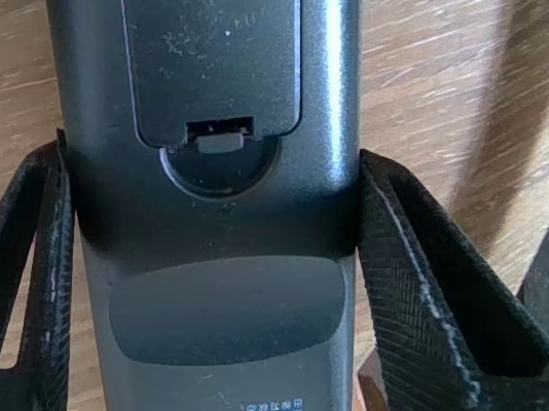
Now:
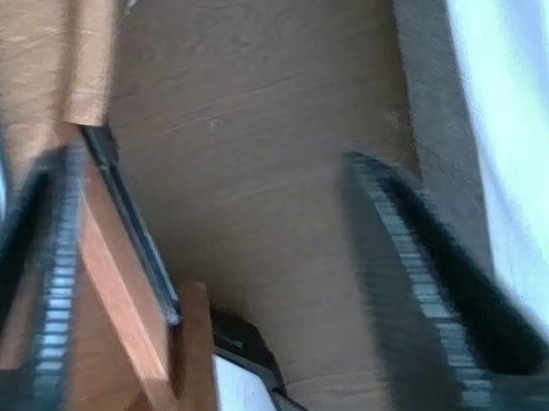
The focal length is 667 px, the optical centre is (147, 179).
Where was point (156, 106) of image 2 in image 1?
hidden
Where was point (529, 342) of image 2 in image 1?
on the gripper
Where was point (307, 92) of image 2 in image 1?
hidden
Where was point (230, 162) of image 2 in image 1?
hidden
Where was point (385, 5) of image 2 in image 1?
out of view
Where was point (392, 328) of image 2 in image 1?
on the gripper
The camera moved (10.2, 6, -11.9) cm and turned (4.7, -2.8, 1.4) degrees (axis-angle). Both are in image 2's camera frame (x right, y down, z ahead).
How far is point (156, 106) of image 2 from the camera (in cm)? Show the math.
Same point in image 1: hidden, so can't triangulate
Estimated depth ≈ 85.7 cm
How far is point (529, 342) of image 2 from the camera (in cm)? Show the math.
Same point in image 1: it moves with the camera, so can't triangulate
Estimated depth ≈ 8.1 cm
